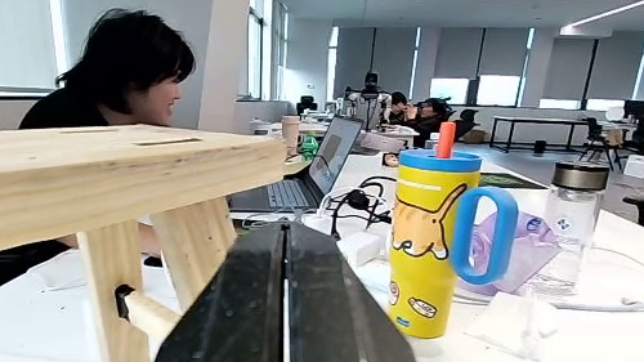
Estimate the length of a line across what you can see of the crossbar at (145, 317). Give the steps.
Actual size ~ 2.2 cm
Endpoints: (139, 328), (155, 302)
Apparent size = sqrt((155 - 139)**2 + (328 - 302)**2) = 31 px
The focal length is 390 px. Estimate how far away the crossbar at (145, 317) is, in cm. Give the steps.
Depth = focal length * actual size / apparent size = 390 * 2.2 / 31 = 27.7 cm
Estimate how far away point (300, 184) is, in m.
1.179
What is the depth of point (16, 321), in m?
0.448
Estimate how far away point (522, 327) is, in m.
0.458
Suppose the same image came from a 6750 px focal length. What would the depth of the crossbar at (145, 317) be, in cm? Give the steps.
Depth = focal length * actual size / apparent size = 6750 * 2.2 / 31 = 479.0 cm
